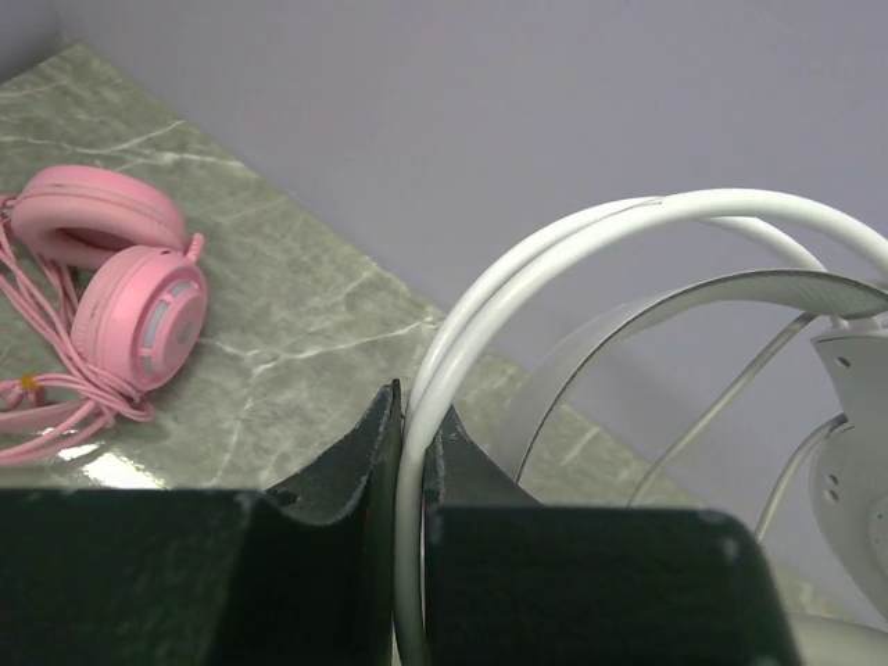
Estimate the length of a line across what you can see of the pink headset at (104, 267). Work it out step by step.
Physical size ~ 17.2 cm
Opposite edges: (104, 169), (104, 426)
Size in the image = 426 - 169 = 257 px
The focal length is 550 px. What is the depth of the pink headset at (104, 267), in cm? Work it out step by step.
Distance from the camera = focal length * physical size / size in the image = 550 * 17.2 / 257 = 36.8 cm
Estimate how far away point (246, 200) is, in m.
0.509
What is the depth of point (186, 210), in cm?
48.3
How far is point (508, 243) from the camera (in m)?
0.448
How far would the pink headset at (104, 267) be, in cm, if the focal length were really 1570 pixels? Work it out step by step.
Distance from the camera = focal length * physical size / size in the image = 1570 * 17.2 / 257 = 105.1 cm
